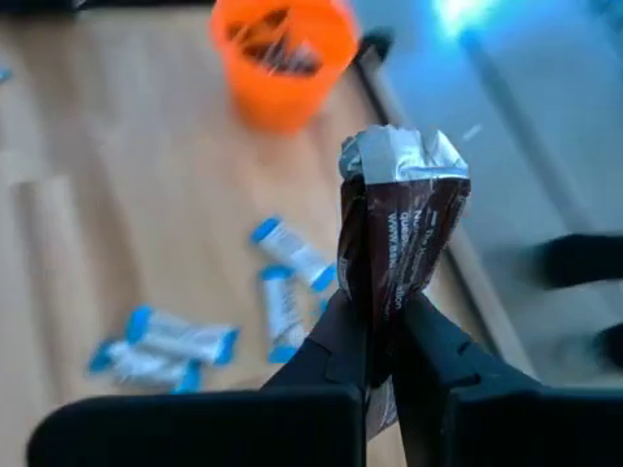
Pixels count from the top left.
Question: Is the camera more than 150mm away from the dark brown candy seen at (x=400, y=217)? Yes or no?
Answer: no

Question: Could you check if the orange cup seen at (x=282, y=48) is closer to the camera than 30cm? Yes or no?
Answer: no

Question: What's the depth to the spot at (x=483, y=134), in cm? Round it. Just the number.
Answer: 184

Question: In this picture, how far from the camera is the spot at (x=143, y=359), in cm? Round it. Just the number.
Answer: 37

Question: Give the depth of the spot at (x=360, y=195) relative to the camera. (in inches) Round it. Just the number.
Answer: 3

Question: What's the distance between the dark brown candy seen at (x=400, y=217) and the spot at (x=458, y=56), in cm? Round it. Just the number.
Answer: 223

